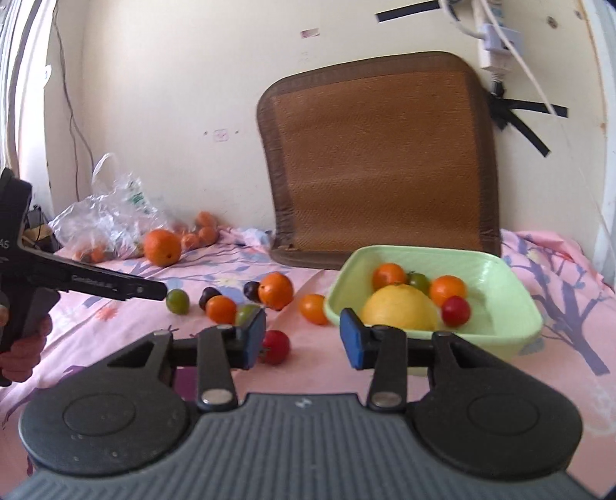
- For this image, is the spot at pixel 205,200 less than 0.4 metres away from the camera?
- No.
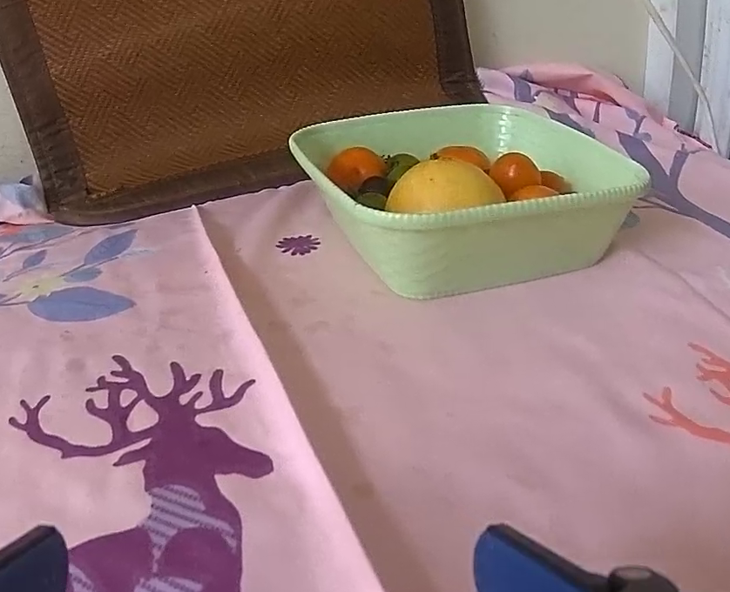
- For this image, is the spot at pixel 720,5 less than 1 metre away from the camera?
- Yes.
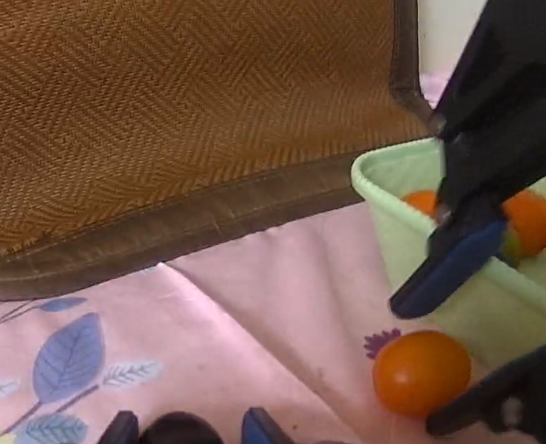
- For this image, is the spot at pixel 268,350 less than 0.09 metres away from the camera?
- No.
